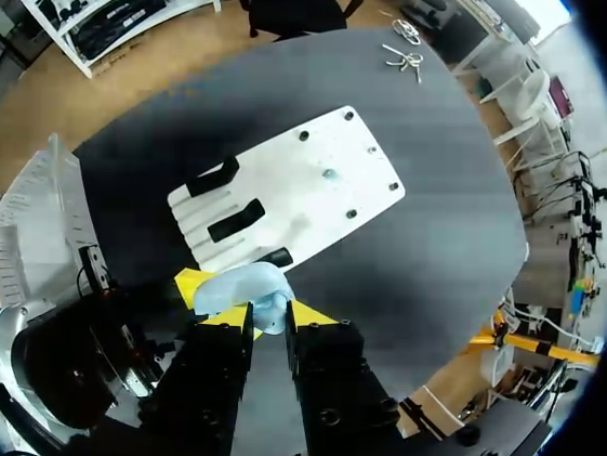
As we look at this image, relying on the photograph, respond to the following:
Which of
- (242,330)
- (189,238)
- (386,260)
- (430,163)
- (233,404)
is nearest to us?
(233,404)

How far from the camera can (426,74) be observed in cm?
36.7

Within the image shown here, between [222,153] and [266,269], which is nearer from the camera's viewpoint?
[266,269]

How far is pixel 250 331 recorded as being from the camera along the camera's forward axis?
0.095 meters

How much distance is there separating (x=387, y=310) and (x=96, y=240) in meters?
0.446

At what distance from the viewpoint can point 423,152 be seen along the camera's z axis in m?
0.337

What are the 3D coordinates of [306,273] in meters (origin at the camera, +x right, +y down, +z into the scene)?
(0.005, 0.058, 0.288)

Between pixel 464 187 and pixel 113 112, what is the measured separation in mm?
1695

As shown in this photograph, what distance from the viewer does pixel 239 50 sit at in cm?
107.0

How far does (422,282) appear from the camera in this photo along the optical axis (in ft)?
1.044

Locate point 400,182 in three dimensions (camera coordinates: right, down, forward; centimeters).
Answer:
(14.9, -6.7, 32.3)

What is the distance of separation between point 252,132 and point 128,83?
146.3cm

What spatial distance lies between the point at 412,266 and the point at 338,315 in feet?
0.440

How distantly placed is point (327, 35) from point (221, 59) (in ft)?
3.615

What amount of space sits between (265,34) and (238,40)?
19.2cm

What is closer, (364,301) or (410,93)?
(364,301)

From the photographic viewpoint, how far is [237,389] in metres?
0.060

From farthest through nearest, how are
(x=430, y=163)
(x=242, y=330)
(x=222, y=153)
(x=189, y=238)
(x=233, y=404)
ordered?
(x=430, y=163), (x=222, y=153), (x=189, y=238), (x=242, y=330), (x=233, y=404)

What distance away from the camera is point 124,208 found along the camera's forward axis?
252 millimetres

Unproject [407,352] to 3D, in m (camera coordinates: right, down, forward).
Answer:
(0.175, 0.202, 0.307)

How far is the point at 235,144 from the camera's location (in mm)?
286

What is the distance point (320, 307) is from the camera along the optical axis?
289 mm

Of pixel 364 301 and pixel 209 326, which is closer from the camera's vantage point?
pixel 209 326
